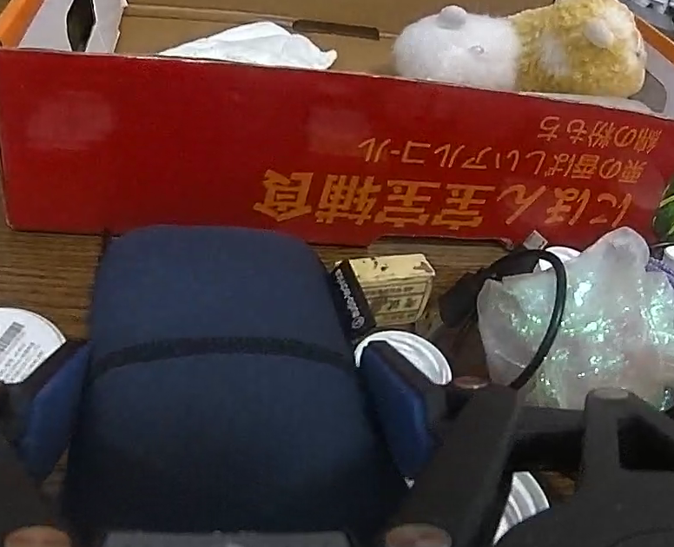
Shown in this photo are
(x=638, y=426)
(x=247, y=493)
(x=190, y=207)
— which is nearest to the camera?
(x=638, y=426)

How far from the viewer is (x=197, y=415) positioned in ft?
0.406

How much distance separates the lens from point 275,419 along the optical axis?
4.95 inches

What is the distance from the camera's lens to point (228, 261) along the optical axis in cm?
16.8

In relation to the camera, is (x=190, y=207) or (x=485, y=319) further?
(x=190, y=207)

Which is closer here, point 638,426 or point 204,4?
point 638,426

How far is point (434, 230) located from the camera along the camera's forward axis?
0.240 metres

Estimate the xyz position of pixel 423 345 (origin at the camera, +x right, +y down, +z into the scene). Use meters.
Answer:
(0.027, 0.022, 0.198)

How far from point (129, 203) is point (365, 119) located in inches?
3.24

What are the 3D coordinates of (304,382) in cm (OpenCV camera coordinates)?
(-0.6, 2.3, 13.4)

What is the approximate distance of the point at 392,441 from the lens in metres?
0.126

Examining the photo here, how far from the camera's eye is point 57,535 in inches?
2.42

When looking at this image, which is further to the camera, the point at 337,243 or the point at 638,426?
the point at 337,243

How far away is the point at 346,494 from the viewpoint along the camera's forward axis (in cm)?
11.8

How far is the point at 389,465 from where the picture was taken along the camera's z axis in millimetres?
126

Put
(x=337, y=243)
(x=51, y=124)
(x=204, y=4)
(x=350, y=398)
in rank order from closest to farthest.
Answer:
(x=350, y=398) → (x=51, y=124) → (x=337, y=243) → (x=204, y=4)

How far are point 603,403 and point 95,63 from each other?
156mm

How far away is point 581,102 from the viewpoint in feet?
0.688

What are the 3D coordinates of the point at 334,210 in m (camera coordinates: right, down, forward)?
(-0.001, -0.022, 0.224)

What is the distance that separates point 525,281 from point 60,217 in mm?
152

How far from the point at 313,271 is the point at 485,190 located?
86 mm

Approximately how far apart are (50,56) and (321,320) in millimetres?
107

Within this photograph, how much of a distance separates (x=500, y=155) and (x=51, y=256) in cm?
15.9
